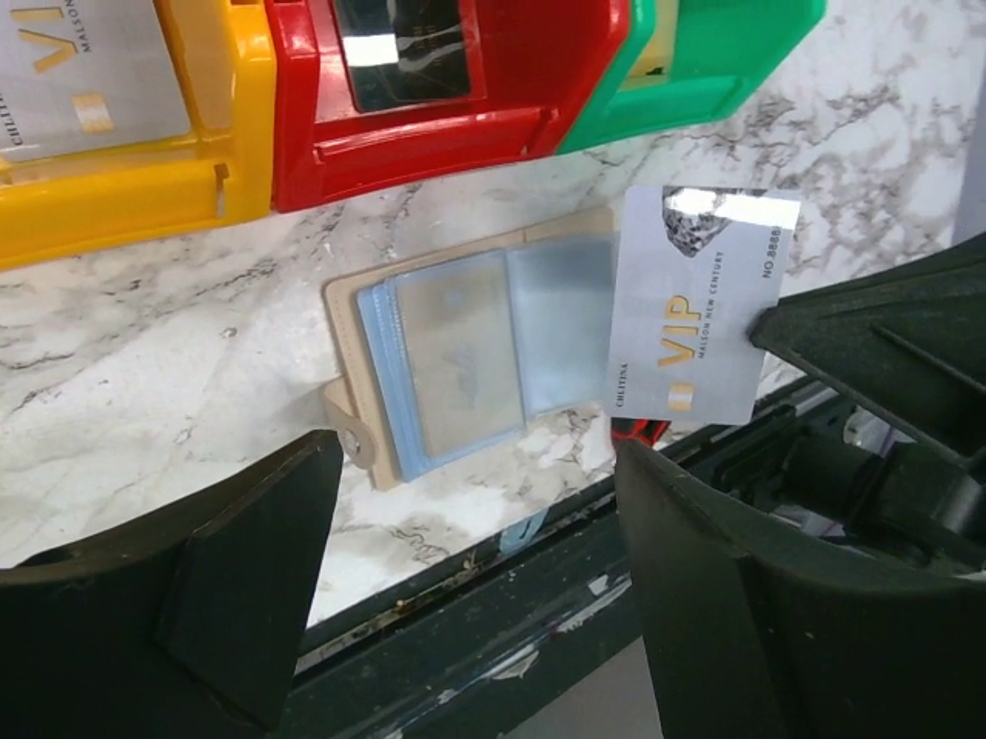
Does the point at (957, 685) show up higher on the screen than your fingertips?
no
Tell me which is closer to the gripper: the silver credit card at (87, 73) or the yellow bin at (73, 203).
yellow bin
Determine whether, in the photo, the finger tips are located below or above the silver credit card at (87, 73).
below
